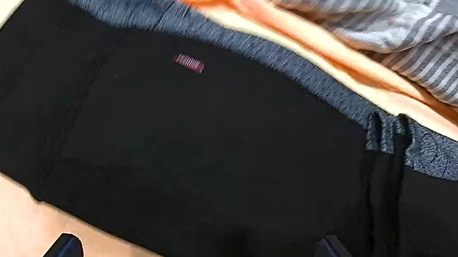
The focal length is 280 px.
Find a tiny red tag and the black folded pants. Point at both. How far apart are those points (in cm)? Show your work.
Tiny red tag: at (190, 65), depth ≈ 21.1 cm
Black folded pants: at (195, 155), depth ≈ 20.1 cm
Gap in the image plane ≈ 7.0 cm
Depth gap = 21.1 - 20.1 = 1.0 cm
Distance = sqrt(gap in the image plane^2 + depth gap^2) = sqrt(7.0^2 + 1.0^2) = 7.1 cm
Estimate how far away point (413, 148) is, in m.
0.210
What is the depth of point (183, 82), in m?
0.209
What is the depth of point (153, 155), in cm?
19.9
